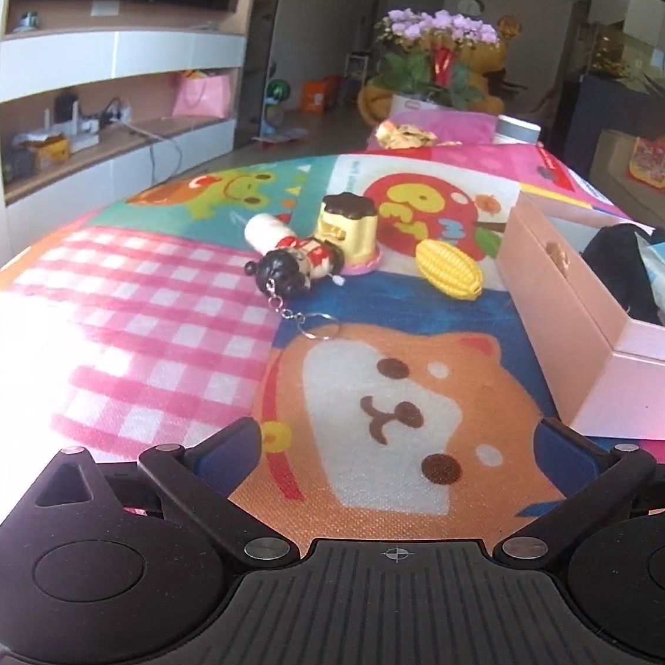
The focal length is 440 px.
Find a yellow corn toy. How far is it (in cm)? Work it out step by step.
Position in the image: (449, 270)
Edge pixels: (436, 288), (462, 250)
Apparent size = sqrt((462 - 436)**2 + (288 - 250)**2) = 46 px
True size ~ 3.0 cm
Depth = focal length * true size / apparent size = 440 * 3.0 / 46 = 28.7 cm
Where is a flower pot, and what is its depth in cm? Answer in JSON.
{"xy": [429, 64], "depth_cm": 127.5}
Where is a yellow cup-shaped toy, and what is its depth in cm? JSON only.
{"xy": [348, 230], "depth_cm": 28.7}
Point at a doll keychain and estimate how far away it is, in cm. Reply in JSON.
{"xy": [294, 268], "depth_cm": 24.3}
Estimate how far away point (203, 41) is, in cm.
175.7
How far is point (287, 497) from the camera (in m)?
0.148
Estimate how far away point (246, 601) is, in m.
0.048
